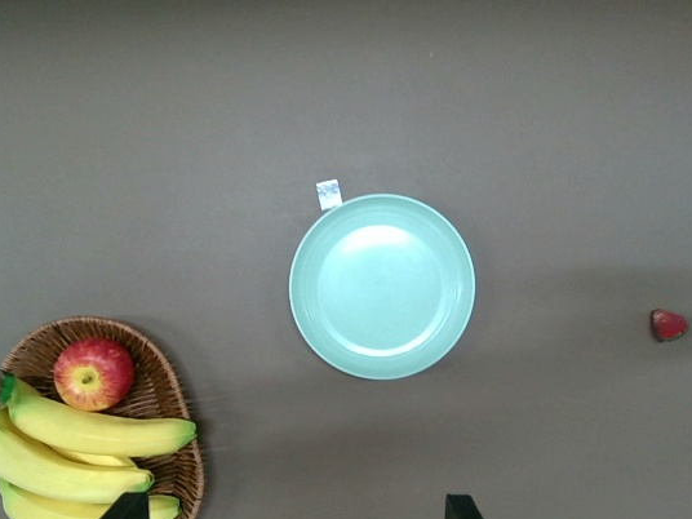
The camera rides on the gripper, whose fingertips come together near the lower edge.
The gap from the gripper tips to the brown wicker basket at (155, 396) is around 427 mm.
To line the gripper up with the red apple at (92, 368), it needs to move 225 mm to the left.
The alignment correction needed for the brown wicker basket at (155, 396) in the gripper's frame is 183 mm to the left and 61 mm down.
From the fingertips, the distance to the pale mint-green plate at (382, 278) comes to 403 mm.
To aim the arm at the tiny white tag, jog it 7 mm to the right and 167 mm up.
